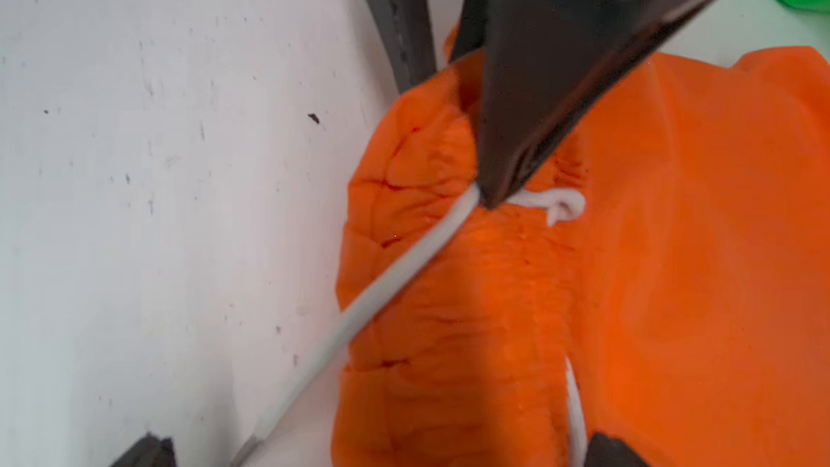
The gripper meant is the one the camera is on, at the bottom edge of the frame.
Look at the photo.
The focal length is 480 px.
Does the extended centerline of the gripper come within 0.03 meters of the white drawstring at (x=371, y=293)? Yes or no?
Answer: Yes
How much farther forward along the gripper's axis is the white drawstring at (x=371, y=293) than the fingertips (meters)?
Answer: In the pointing direction, the distance still to close between the jaws and the white drawstring at (x=371, y=293) is 0.034 meters.
